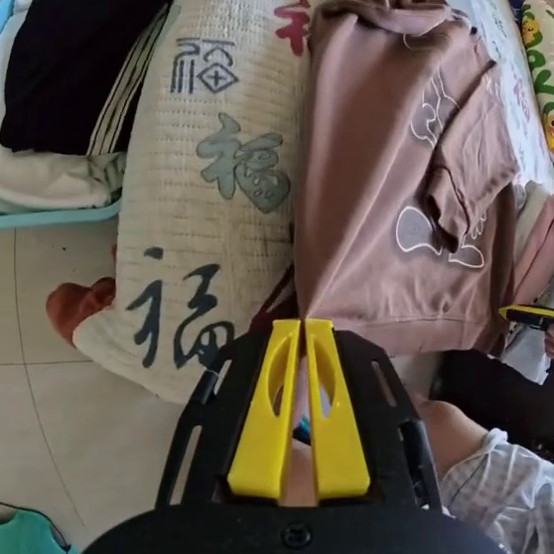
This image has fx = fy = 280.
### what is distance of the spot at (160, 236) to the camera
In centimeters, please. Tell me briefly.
The depth of the spot at (160, 236) is 20.5 cm.

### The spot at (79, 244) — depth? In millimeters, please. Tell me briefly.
Along the camera's viewing axis, the spot at (79, 244) is 514 mm out.

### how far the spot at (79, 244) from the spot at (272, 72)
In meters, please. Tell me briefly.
Measured point to point, the spot at (79, 244) and the spot at (272, 72) are 0.518 m apart.

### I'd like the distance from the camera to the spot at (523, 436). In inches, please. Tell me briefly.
The depth of the spot at (523, 436) is 28.7 in.

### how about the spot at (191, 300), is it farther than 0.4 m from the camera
no

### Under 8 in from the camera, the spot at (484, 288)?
no

